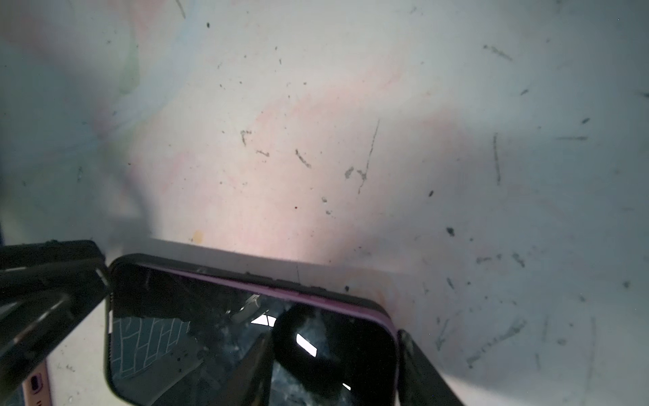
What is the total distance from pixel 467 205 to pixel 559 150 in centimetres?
3.6

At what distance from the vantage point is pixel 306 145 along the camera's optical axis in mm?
104

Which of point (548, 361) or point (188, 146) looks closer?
point (548, 361)

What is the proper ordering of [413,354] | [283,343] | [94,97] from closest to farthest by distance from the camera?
1. [413,354]
2. [283,343]
3. [94,97]

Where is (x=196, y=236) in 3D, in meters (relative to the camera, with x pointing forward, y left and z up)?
(0.118, 0.069, -0.012)

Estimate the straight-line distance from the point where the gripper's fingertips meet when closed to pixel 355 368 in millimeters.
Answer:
15

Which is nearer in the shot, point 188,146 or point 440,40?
point 440,40

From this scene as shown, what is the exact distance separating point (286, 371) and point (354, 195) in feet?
0.26

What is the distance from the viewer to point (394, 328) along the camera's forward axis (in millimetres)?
97

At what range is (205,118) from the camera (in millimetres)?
113

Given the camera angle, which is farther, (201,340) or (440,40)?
(201,340)

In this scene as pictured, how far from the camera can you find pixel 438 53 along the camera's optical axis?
0.298 ft

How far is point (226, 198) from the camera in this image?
11.3 cm

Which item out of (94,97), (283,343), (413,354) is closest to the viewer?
(413,354)

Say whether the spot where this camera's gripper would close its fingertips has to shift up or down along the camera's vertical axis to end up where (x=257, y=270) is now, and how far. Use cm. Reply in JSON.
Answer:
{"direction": "up", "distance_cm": 2.4}

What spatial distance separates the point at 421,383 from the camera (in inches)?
2.64

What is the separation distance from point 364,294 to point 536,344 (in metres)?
0.07

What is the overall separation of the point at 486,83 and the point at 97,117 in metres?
0.19

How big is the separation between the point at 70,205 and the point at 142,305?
76mm

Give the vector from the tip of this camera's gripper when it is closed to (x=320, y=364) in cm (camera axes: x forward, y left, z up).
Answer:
(0.3, 0.3, -1.0)

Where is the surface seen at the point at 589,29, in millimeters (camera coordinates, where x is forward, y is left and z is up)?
(81, -92, 61)

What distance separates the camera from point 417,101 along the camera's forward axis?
93 millimetres

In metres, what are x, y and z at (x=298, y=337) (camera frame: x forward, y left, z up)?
(0.099, 0.014, -0.051)

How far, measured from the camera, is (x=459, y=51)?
89 millimetres

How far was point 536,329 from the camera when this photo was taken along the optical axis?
0.09 metres

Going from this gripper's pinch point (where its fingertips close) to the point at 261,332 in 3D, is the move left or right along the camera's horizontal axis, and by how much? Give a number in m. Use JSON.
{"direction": "left", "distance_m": 0.030}

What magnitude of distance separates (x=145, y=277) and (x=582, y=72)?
0.20 metres
